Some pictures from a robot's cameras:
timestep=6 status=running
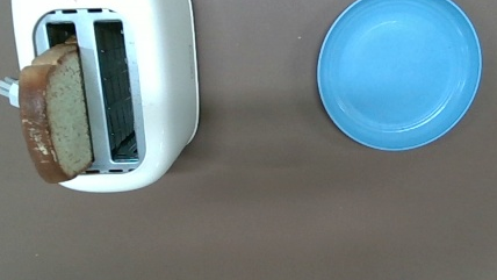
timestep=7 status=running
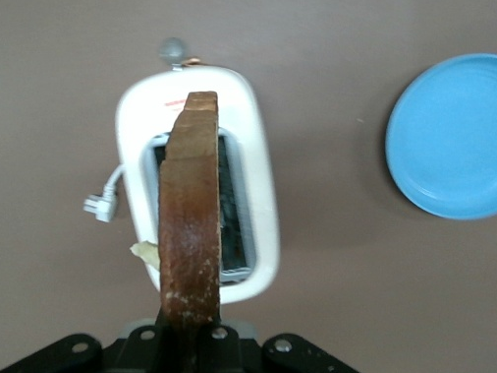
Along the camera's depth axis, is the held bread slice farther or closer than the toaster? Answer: closer
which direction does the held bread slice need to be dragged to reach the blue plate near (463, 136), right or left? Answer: right
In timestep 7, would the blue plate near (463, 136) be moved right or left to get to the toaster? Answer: left
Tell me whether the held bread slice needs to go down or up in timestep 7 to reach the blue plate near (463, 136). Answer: up
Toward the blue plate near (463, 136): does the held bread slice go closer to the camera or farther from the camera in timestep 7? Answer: farther
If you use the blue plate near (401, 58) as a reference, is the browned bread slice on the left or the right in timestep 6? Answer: left
